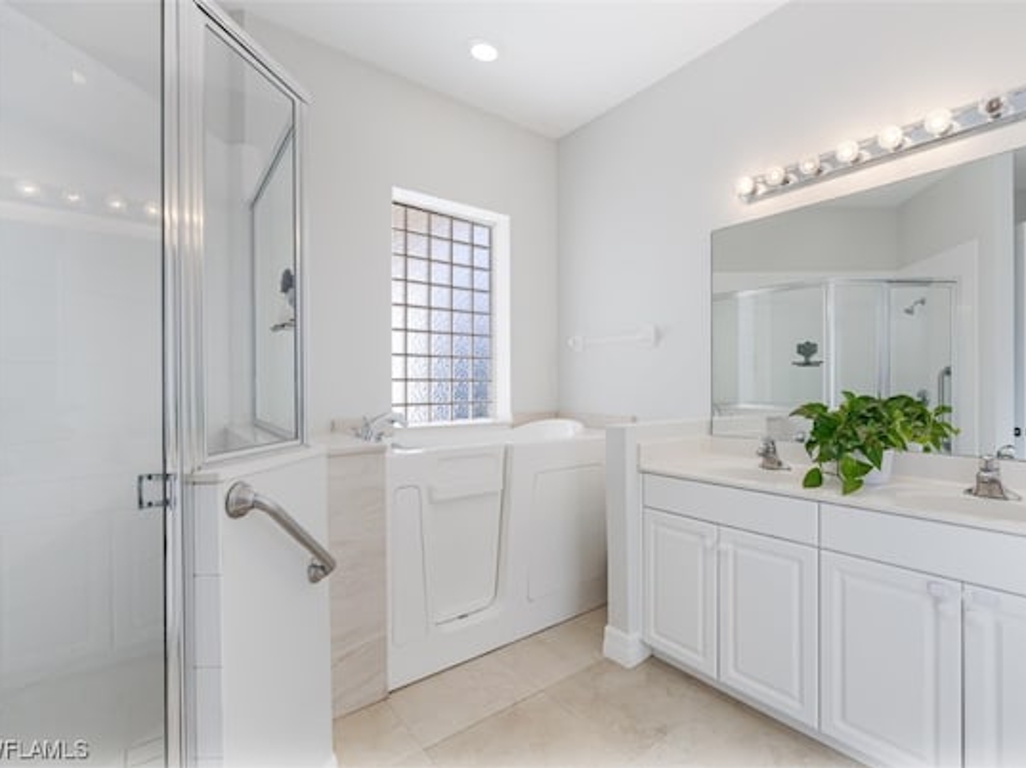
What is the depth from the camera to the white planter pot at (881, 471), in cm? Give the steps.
Opposite edges: (894, 451), (867, 486)
Physical size across the view ≈ 14.0 cm
Apparent size = √((894 − 867)² + (486 − 451)²) = 44 px
Focal length ≈ 510 px
Depth = focal length × physical size / apparent size = 510 × 14.0 / 44 = 162.3 cm
